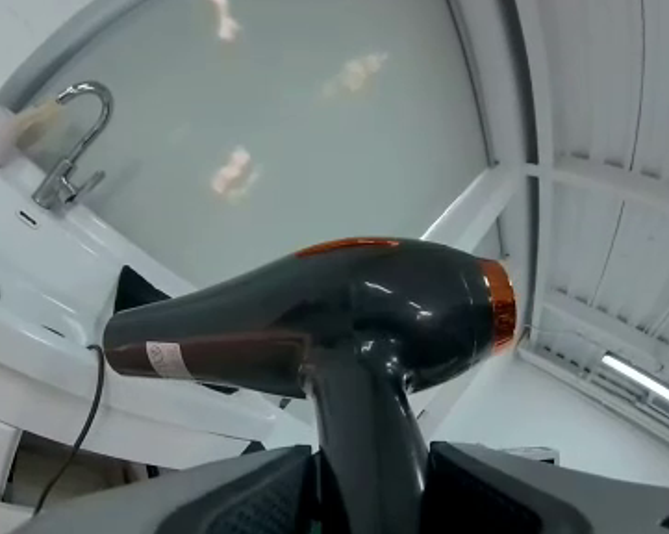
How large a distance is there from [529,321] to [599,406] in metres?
1.451

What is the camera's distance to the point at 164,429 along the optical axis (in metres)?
0.318

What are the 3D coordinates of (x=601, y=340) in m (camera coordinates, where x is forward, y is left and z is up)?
(1.976, -2.608, -0.638)

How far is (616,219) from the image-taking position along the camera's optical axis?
55.30 inches

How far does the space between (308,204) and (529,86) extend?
1.485m

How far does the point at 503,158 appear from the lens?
5.196ft

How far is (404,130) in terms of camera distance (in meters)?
1.199

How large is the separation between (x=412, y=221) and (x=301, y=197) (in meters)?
0.666

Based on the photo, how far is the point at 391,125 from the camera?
114.8 cm

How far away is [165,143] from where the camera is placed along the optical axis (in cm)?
71.3

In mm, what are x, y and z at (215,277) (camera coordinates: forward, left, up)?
(923, 399, -28)

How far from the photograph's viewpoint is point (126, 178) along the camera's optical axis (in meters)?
0.679

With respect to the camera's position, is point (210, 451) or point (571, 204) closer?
point (210, 451)

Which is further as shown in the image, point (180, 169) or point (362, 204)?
point (362, 204)

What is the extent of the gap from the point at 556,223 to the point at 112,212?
2684 millimetres

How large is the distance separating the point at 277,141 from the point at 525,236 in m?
2.031

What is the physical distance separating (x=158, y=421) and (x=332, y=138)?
0.999 meters

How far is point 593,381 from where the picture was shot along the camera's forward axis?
2.417m

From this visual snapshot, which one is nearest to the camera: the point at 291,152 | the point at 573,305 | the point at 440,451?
the point at 440,451

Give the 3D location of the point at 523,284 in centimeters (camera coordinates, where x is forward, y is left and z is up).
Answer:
(240.9, -186.2, -13.0)

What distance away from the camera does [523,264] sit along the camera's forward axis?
220.6 cm

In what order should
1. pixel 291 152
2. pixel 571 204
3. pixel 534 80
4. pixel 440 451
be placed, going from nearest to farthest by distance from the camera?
pixel 440 451 < pixel 291 152 < pixel 534 80 < pixel 571 204

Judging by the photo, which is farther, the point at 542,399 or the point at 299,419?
the point at 542,399
